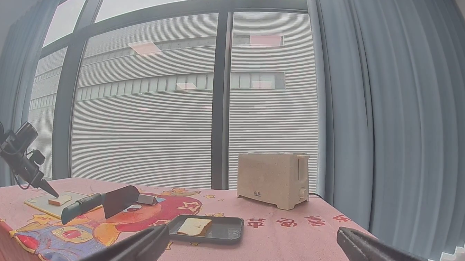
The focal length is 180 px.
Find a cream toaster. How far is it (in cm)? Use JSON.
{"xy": [271, 180], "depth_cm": 53.4}
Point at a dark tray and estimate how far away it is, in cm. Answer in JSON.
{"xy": [227, 230], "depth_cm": 35.8}
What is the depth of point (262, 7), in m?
1.119
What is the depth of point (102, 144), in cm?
113.9
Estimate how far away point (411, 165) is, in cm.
89.9
